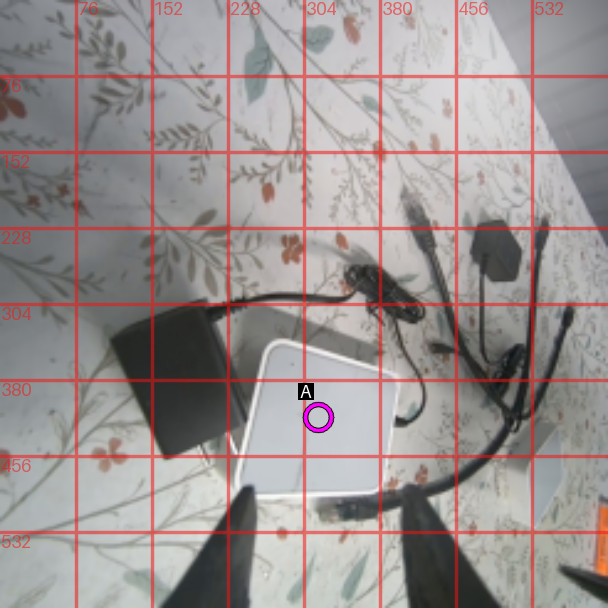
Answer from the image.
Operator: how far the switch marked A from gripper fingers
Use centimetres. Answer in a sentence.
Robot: That's about 8.8 cm.
